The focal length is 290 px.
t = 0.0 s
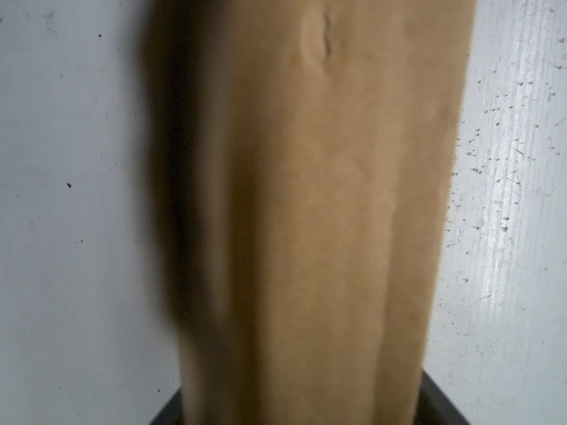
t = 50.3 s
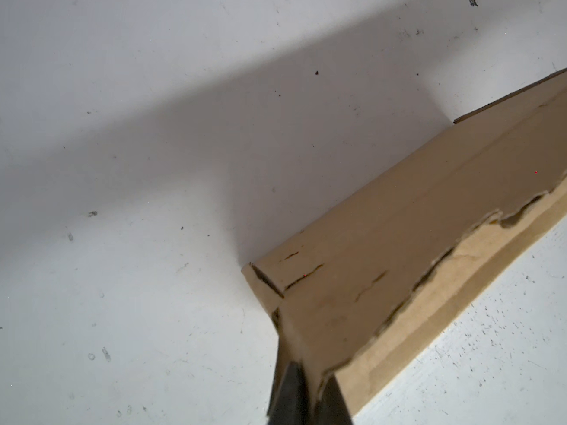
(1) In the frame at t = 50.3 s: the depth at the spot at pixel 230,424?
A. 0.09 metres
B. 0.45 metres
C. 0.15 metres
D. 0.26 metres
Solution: D
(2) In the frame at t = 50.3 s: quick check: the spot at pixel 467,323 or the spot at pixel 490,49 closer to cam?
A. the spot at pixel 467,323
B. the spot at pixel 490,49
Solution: A
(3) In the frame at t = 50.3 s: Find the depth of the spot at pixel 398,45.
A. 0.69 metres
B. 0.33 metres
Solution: B
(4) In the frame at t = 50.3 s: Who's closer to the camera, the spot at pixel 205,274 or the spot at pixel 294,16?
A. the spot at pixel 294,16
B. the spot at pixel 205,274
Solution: B
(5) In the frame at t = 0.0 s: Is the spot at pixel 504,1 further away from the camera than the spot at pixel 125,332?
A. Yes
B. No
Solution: B
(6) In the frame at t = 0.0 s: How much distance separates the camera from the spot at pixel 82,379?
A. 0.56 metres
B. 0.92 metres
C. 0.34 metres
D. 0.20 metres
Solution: C
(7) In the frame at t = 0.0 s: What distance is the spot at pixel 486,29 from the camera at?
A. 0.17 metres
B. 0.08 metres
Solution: A
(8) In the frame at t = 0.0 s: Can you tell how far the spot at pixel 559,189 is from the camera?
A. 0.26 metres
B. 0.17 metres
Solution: B
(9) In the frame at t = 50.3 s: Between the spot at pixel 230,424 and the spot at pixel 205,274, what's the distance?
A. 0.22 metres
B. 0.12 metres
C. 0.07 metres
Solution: B
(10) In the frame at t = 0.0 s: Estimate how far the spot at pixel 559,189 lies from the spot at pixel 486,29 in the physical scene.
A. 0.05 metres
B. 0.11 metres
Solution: B
